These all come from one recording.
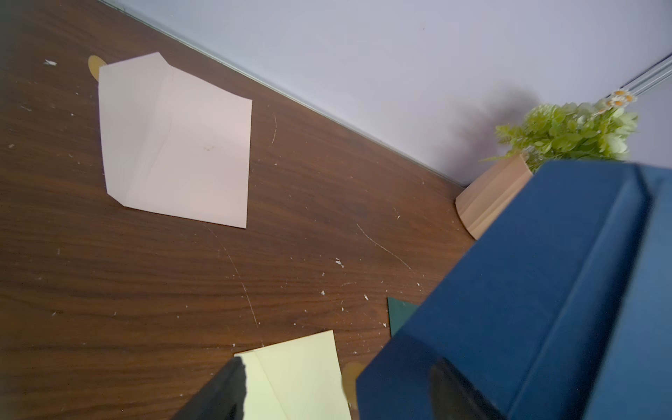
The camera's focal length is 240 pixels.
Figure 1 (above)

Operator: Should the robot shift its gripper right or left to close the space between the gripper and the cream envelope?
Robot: Left.
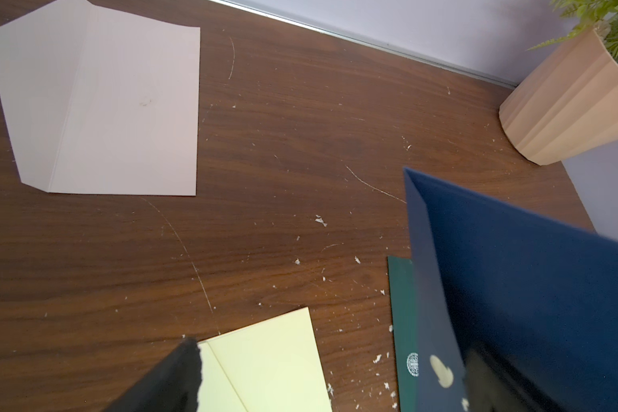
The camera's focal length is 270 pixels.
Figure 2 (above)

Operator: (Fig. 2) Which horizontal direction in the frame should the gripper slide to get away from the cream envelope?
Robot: Right.
